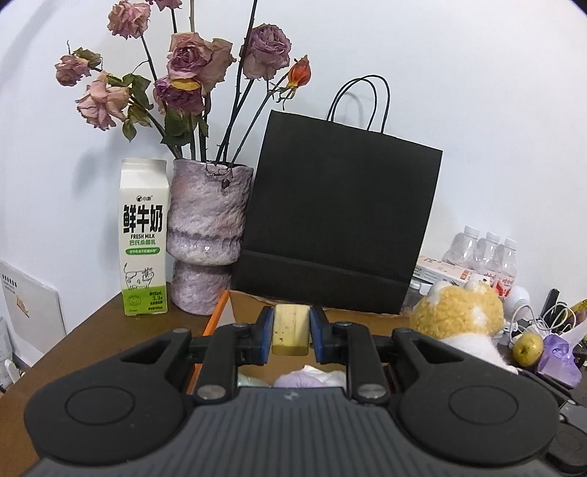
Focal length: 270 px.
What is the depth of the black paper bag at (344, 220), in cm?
37.4
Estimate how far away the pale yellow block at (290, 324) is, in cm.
13.0
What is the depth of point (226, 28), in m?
0.387
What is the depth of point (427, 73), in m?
0.393
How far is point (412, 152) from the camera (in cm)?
33.1
